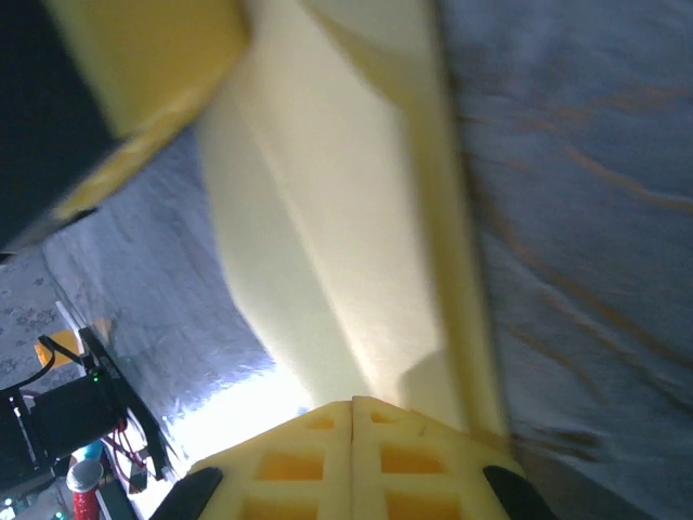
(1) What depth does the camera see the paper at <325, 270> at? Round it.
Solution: Around 10 centimetres.
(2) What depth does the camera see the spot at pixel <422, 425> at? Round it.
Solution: Around 8 centimetres.
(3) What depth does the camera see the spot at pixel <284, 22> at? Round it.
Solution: Around 9 centimetres.
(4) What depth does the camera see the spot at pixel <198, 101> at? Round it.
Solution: Around 10 centimetres.
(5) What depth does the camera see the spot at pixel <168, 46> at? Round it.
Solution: Around 8 centimetres.
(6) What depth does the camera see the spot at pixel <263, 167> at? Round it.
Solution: Around 11 centimetres.
